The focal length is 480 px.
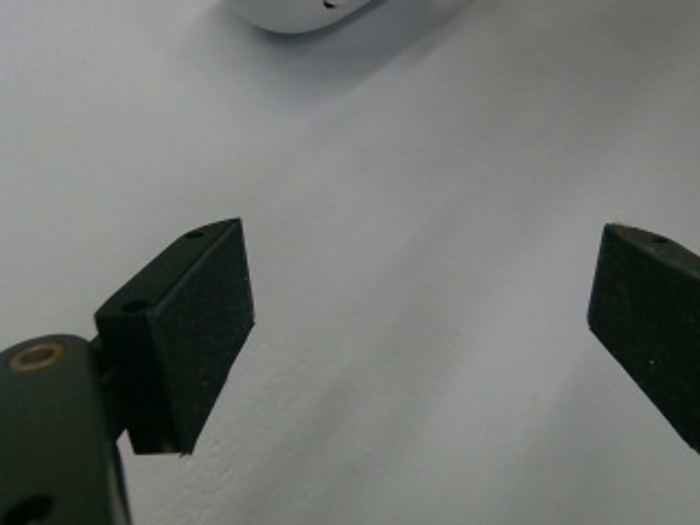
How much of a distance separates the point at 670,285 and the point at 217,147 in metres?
0.18

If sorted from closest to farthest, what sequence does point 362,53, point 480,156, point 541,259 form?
point 541,259 < point 480,156 < point 362,53

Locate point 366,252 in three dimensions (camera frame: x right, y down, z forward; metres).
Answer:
(0.007, -0.004, 0.181)

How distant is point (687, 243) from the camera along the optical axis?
179mm

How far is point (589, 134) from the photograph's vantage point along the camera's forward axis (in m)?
0.20

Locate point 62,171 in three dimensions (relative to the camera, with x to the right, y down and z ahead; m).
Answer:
(-0.117, -0.037, 0.202)

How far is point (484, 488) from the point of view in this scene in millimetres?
144

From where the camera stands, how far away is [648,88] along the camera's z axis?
0.703ft

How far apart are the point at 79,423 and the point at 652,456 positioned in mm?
162

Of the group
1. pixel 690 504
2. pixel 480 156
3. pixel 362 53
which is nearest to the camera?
pixel 690 504

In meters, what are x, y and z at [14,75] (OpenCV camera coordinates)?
(-0.153, -0.086, 0.228)

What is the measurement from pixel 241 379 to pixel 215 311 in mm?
74

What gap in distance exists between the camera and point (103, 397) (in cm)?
7.6

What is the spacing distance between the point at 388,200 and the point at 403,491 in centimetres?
10.6

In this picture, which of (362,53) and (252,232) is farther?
(362,53)

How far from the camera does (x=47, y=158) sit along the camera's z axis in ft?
0.67

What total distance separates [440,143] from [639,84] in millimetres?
106

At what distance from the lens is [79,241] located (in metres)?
0.19

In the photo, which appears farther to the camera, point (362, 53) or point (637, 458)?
point (362, 53)

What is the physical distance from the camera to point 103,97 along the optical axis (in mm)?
220

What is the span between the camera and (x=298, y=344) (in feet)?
0.55

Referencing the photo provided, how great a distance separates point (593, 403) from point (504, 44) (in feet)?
0.57

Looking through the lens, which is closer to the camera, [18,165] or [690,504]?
[690,504]
